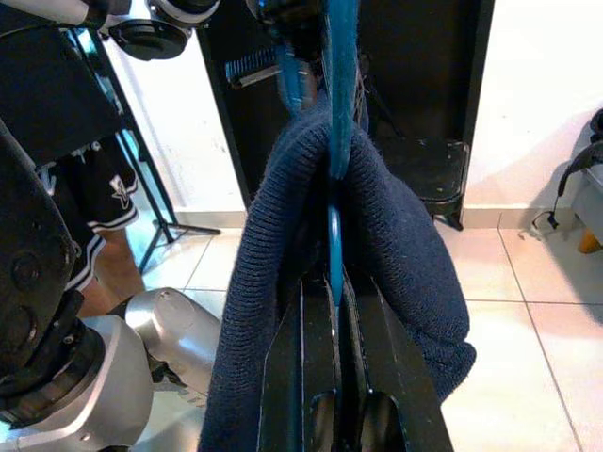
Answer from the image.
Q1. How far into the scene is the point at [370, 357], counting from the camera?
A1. Around 0.069 m.

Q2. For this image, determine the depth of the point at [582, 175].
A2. 1.026 m or so.

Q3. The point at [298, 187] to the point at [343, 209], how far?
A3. 0.015 m

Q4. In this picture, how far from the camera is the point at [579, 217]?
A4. Approximately 1.078 m.

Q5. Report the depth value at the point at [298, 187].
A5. Looks like 0.088 m.

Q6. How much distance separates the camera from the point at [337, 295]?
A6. It's about 0.081 m away.

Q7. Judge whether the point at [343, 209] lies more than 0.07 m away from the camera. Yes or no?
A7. Yes.

